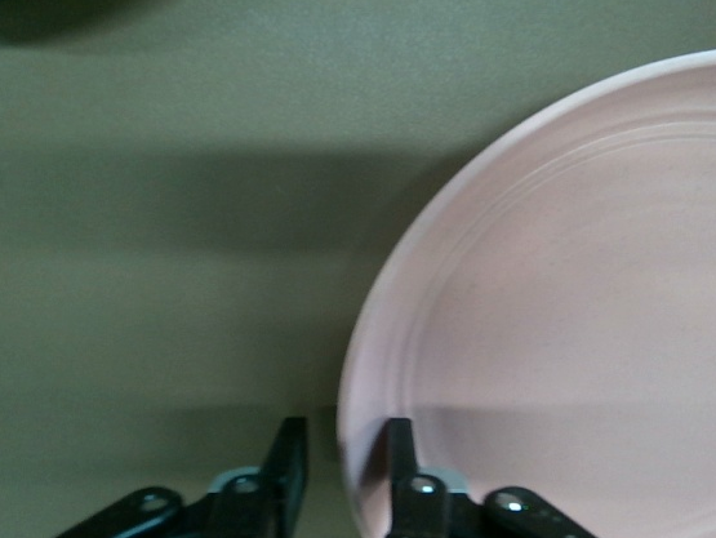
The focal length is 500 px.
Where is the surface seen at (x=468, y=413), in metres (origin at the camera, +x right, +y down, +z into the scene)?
(0.036, 0.046, 0.160)

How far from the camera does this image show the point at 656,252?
0.475ft

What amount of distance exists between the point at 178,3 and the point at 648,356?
0.557 feet

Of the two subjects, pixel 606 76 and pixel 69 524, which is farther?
pixel 69 524

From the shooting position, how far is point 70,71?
0.132 meters

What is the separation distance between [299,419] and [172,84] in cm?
10.5

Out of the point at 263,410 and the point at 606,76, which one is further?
the point at 263,410

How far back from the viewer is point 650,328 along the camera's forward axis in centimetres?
15.1

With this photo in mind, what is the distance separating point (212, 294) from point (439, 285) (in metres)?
0.067

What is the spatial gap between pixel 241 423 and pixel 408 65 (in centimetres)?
12.0

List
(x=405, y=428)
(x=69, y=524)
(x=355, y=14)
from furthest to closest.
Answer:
(x=69, y=524), (x=405, y=428), (x=355, y=14)

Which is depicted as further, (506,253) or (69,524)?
(69,524)

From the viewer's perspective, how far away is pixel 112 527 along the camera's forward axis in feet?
0.343

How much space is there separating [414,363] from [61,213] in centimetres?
11.1

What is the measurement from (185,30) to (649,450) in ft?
0.627

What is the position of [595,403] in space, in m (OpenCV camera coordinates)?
(0.077, 0.043, 0.159)

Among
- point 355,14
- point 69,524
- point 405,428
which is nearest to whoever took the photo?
point 355,14

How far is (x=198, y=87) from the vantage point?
134 mm

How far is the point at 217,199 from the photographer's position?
142 millimetres

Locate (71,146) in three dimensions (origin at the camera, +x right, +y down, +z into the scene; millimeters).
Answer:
(-78, -34, 138)

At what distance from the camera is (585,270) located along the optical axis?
0.146 metres

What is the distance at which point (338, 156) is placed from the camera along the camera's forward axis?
0.455 feet

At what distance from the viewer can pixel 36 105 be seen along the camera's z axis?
135 mm
